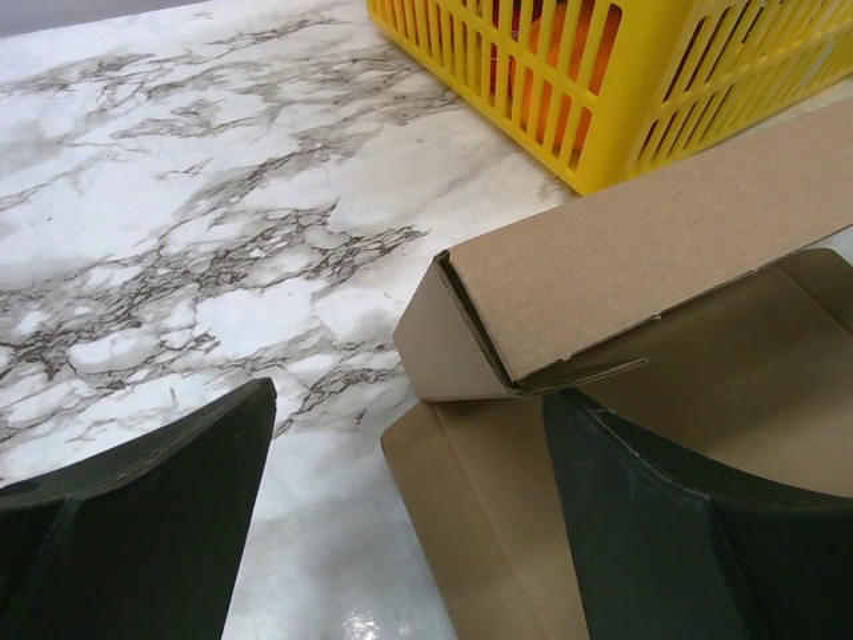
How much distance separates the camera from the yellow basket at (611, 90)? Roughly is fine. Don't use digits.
Twenty-three centimetres

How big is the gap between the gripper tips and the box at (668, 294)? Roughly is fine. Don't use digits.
Eight centimetres

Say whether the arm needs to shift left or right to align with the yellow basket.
Right

